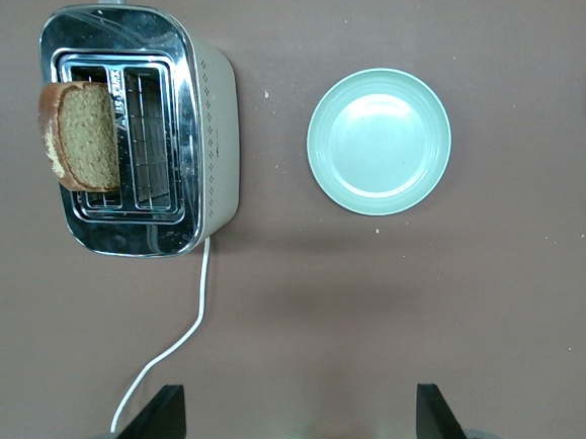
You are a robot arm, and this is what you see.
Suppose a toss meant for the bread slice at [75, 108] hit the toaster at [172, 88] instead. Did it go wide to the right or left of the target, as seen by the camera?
right
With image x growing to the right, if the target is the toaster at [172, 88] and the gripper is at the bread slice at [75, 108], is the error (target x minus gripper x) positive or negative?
positive
